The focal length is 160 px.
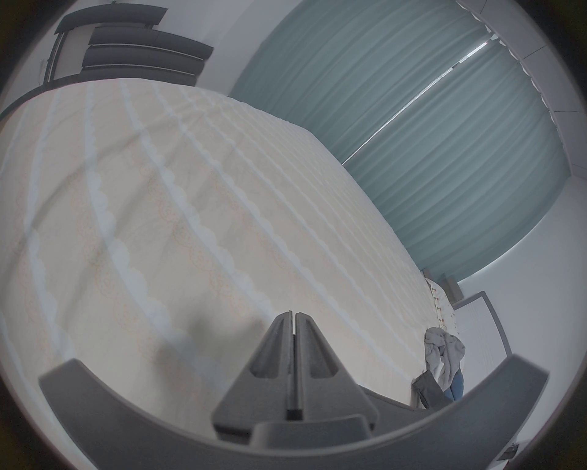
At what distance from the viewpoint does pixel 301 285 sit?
0.195 m

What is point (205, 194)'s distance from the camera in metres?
0.169

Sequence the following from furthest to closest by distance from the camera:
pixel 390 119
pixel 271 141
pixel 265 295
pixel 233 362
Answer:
pixel 390 119 > pixel 271 141 > pixel 265 295 > pixel 233 362

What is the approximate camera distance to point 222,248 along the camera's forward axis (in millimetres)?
152

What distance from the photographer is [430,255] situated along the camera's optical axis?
1.258 meters

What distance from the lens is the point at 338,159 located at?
134.8cm

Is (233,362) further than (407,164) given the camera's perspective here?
No

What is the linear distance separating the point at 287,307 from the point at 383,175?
1.463 m

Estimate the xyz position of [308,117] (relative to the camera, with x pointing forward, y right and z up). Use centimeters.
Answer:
(133.0, 16.1, 114.4)

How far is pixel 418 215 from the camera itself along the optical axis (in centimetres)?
119.5

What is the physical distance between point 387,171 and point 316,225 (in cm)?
131.0

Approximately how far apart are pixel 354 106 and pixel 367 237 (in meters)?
1.360

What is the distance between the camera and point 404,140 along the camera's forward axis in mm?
1040

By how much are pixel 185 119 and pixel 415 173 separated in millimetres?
1564

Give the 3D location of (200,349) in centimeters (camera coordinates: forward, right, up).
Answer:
(9.3, -6.9, -8.6)

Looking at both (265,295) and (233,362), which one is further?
(265,295)

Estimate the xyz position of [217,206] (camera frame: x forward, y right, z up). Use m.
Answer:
(0.173, -0.088, 0.034)

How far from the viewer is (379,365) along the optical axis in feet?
0.650

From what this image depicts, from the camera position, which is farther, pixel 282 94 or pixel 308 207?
pixel 282 94

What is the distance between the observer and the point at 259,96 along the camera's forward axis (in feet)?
4.849

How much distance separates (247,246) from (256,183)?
0.390 feet

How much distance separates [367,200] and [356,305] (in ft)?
2.651

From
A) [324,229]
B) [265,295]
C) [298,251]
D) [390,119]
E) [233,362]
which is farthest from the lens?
[390,119]
